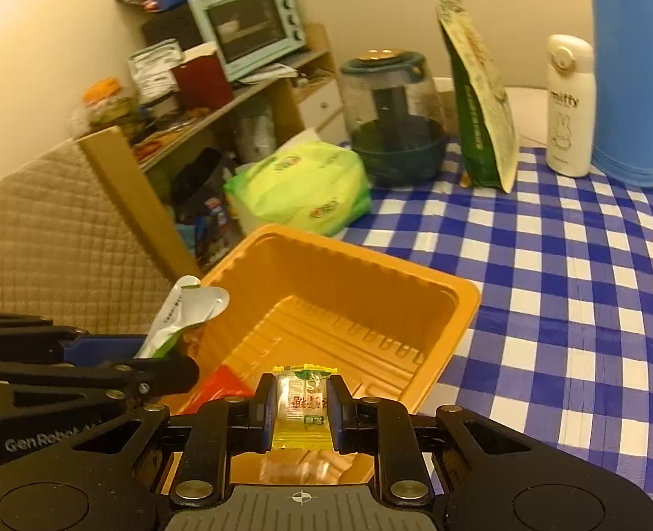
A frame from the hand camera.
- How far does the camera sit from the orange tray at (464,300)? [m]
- 0.228 m
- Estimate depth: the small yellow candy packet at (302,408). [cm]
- 12.4 cm
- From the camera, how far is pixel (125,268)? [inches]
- 30.5 in
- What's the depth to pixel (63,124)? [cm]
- 77.1 cm
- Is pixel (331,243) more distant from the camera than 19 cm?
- yes
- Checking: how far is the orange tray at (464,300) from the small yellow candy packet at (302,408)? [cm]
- 14.7 cm
